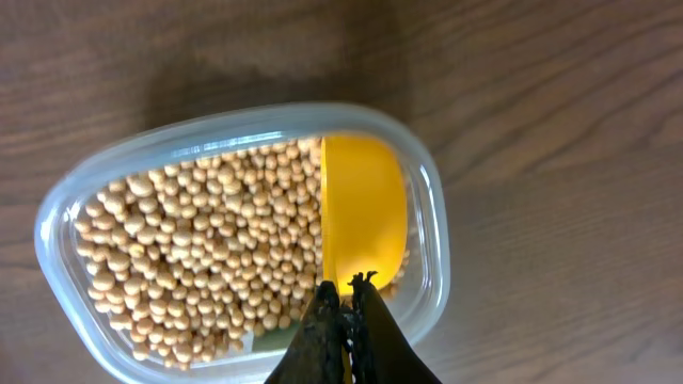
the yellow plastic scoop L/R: right
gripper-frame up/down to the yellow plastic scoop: 1 centimeter up
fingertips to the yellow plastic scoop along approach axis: 6 centimeters
